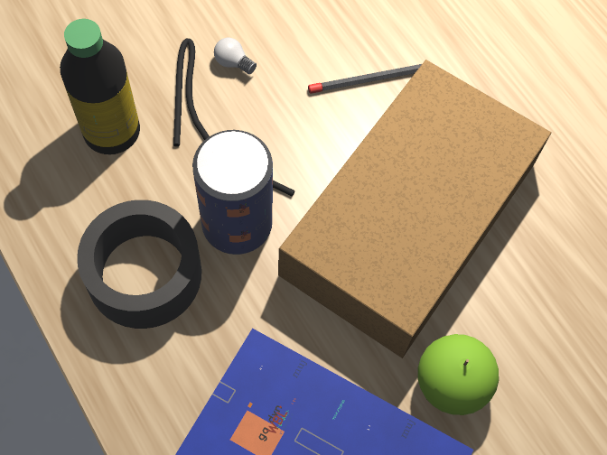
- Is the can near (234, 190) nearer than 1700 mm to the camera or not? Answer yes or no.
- Yes.
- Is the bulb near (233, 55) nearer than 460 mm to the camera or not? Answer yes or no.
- No.
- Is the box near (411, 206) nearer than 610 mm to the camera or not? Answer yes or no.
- No.
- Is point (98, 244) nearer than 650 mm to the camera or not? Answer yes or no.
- No.
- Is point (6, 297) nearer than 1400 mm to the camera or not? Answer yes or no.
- No.
